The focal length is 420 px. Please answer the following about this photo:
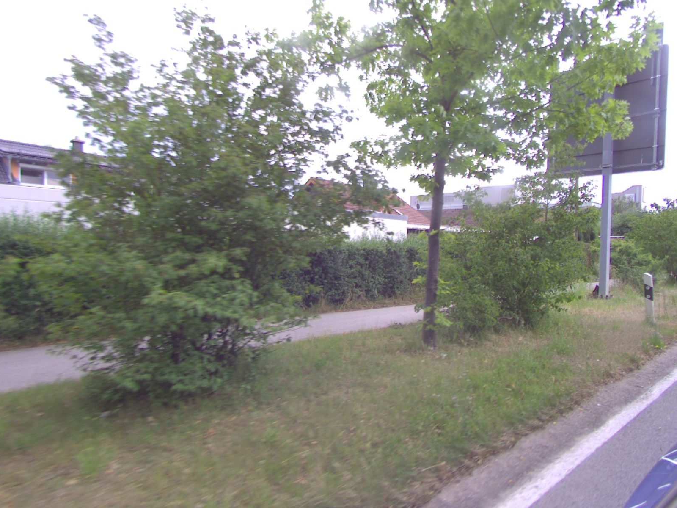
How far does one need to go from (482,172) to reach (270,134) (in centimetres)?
441

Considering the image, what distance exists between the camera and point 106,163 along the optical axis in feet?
11.8

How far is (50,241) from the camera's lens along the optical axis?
13.5 feet

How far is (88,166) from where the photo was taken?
3991 mm

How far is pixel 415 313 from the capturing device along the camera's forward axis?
34.8 ft

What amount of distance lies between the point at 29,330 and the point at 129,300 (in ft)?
16.0

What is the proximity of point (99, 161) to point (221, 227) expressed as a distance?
1182mm

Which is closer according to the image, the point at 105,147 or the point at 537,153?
the point at 105,147

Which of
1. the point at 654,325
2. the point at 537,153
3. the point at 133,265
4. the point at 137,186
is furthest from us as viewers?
the point at 654,325

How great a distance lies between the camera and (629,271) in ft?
48.9

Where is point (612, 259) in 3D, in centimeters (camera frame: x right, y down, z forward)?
(849, 17, 1304)

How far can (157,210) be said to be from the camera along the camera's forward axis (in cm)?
349

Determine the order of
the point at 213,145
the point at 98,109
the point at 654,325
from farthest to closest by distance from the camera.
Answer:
the point at 654,325, the point at 213,145, the point at 98,109

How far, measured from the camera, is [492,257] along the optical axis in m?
8.13

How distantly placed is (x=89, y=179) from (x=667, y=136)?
48.9 feet

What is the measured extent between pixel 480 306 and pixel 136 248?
4.92 metres

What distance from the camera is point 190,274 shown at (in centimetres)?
357

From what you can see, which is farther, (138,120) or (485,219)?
(485,219)

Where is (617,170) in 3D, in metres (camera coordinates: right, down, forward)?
(8.80, -2.53, 13.23)

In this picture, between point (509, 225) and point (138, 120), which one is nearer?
point (138, 120)

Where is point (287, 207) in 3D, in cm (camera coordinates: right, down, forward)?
(-45, -39, 364)

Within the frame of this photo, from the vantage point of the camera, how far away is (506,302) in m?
7.31

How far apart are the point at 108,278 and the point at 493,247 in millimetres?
6180
